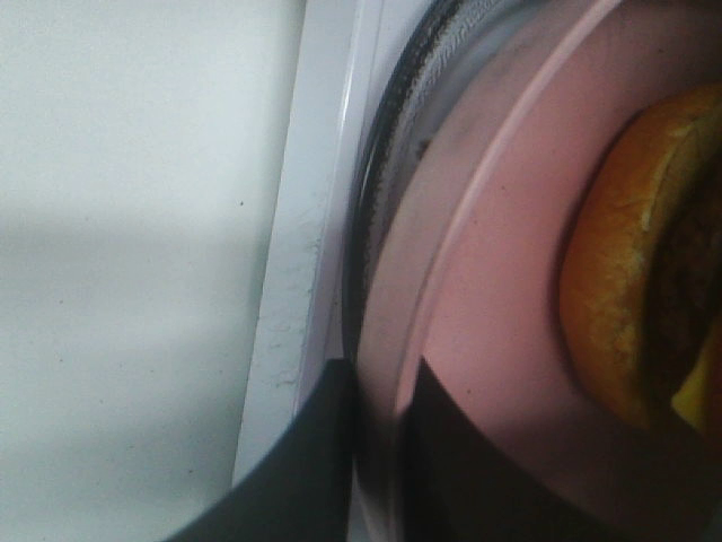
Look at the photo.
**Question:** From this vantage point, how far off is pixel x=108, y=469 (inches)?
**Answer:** roughly 7 inches

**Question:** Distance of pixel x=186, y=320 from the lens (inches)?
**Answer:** roughly 8 inches

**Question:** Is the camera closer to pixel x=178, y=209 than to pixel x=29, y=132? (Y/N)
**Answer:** N

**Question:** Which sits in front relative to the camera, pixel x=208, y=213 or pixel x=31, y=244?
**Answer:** pixel x=31, y=244

